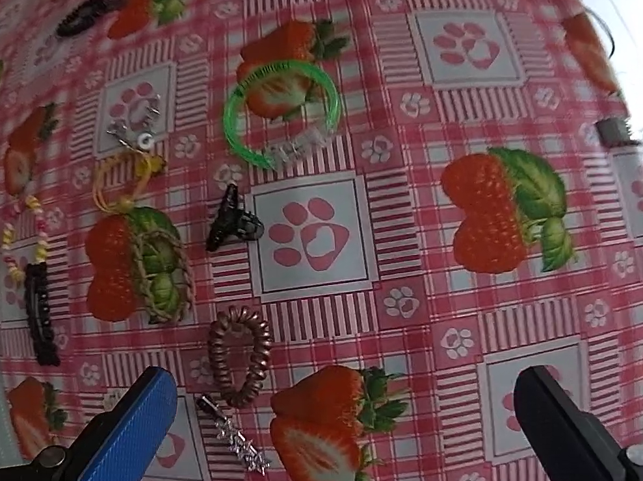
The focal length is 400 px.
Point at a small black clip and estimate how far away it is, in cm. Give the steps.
Position in the image: (233, 220)
Edges: (217, 215), (262, 233)
Size in the image = √((262 − 217)² + (233 − 215)²) = 48 px
True size ≈ 3.0 cm
Depth = focal length × true size ÷ size in the image = 400 × 3.0 ÷ 48 = 25.0 cm
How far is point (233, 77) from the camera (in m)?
0.258
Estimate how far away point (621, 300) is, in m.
0.218
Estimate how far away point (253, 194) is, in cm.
24.6
